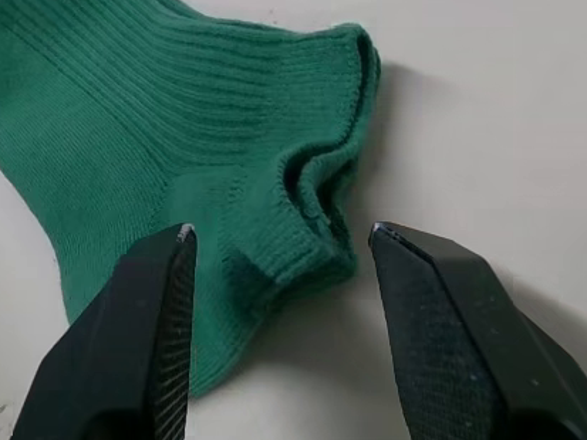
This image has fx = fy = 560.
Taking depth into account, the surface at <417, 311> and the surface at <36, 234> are 13.6cm apart.
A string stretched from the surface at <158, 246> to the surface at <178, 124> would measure 7.1cm.
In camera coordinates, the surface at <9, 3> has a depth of 18.6cm.
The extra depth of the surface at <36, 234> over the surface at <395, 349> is 8.0cm.
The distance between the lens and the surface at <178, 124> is 14.5cm.
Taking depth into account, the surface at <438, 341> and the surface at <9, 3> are 18.9cm apart.
